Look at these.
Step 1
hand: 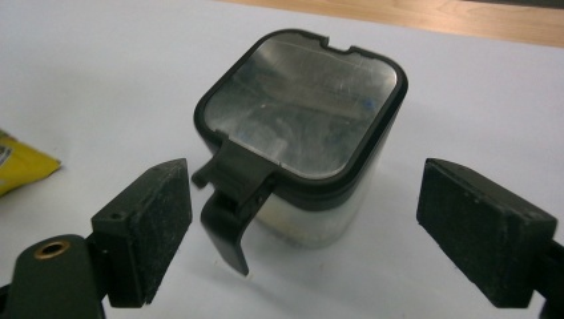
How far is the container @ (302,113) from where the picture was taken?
0.112 metres.
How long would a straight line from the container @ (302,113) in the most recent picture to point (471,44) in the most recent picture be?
About 0.215 metres.
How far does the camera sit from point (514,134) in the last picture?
It's about 0.195 metres away.
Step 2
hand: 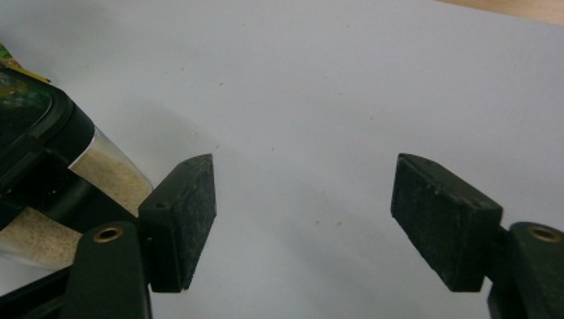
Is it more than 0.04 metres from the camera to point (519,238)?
Yep.
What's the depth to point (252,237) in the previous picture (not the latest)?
Its depth is about 0.179 metres.
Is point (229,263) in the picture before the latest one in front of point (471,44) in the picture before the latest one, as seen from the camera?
Yep.
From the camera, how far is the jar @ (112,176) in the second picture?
About 0.152 metres.
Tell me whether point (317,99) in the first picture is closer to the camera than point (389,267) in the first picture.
Yep.
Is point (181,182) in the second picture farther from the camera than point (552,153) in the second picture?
Nope.
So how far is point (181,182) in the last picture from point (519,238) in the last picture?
Around 0.080 metres.
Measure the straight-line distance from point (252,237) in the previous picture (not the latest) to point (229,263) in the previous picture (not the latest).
Estimated: 0.038 metres.
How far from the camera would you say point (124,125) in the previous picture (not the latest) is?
Around 0.236 metres.
